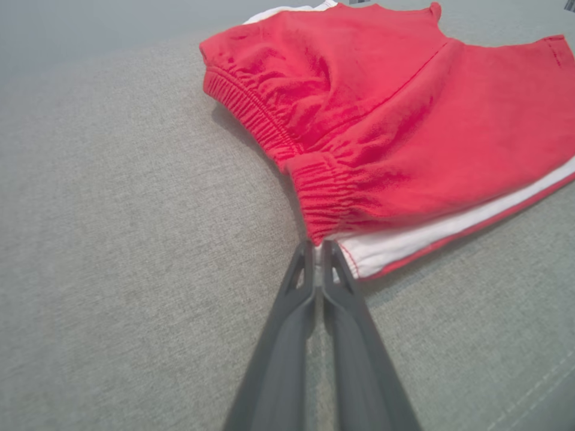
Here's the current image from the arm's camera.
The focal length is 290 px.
depth of the point at (430, 205) - 130mm
the point at (350, 99) compared to the point at (153, 46), nearer - the point at (350, 99)
closer: the red shorts at pixel (418, 114) or the point at (566, 285) - the point at (566, 285)
further back: the point at (152, 219) or the point at (167, 100) - the point at (167, 100)
the point at (321, 138) range from camera - 163mm
